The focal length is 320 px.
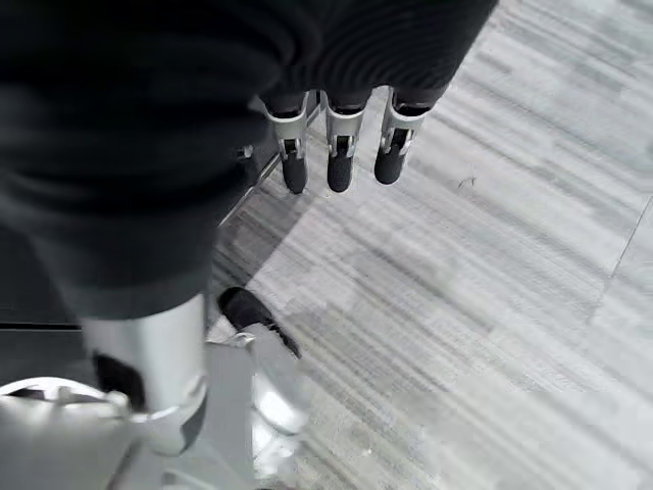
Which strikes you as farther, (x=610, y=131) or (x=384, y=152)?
(x=610, y=131)

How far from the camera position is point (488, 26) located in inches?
28.88

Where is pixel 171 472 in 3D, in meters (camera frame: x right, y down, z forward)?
(-0.056, 0.087, 0.130)

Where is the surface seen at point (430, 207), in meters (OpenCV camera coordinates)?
(0.234, -0.099, 0.627)

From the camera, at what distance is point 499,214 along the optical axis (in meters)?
0.615

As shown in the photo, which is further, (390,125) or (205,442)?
(205,442)

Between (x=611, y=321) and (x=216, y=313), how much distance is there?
69.5cm

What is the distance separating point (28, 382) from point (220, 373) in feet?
0.331

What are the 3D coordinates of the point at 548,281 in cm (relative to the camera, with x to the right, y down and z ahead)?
(42.7, 4.1, 57.6)

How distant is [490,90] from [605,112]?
239 mm

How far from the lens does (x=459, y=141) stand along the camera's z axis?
66.2 centimetres

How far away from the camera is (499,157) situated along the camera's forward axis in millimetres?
648

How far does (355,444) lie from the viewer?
1.703 ft

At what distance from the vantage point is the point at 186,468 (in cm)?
13.9

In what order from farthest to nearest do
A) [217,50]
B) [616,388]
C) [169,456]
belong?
[616,388], [169,456], [217,50]

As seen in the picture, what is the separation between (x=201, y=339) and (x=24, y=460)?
2.46 inches

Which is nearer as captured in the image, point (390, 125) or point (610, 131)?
point (390, 125)

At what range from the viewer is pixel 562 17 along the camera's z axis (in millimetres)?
732

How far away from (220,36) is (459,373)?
1.983 ft

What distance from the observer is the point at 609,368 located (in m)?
0.529

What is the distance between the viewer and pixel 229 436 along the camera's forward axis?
0.610ft

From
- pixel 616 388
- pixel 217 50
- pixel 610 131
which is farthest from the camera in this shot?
pixel 610 131

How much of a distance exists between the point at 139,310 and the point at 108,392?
0.134ft
